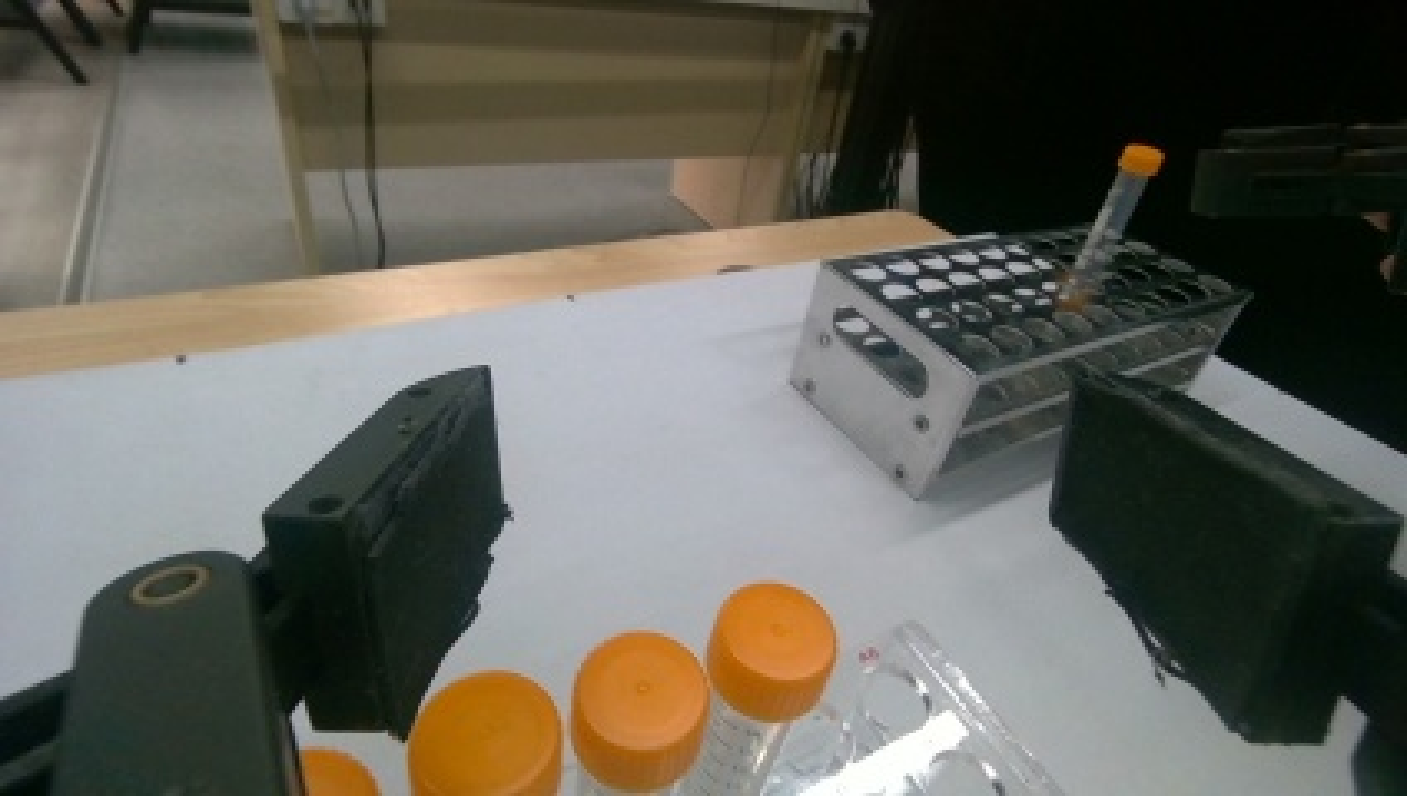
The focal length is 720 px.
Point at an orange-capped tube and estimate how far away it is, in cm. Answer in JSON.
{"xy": [774, 631], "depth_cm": 12.0}
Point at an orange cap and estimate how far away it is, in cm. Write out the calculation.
Location: (642, 684)
Endpoints: (572, 713), (705, 713)
Size in pixels = 705 - 572 = 133 px
True size ≈ 1.9 cm
Distance = focal length · true size / size in pixels = 720 · 1.9 / 133 = 10.3 cm
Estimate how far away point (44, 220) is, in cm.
173.0
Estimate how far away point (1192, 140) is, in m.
1.039
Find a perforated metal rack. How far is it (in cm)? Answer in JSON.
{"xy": [940, 356], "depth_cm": 30.4}
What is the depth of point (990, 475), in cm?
36.0
